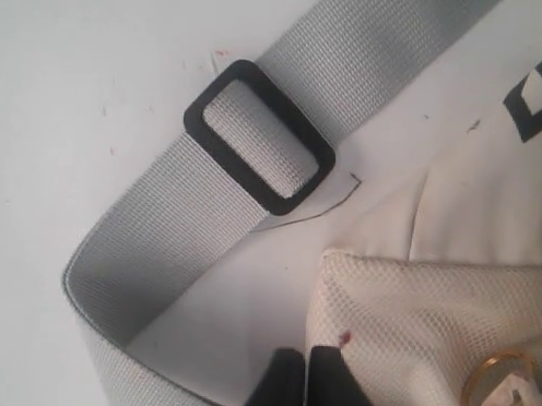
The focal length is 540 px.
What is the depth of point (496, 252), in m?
0.174
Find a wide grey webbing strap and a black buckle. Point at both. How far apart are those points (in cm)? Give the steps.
Wide grey webbing strap: pixel (350, 55), depth ≈ 17.0 cm
Black buckle: pixel (245, 71), depth ≈ 16.6 cm
Gap across the image ≈ 3.3 cm
Depth gap = 17.0 - 16.6 = 0.4 cm
Distance = sqrt(gap across the image^2 + depth gap^2) = sqrt(3.3^2 + 0.4^2) = 3.3 cm
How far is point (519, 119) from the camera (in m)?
0.168
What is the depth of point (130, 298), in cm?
18.1
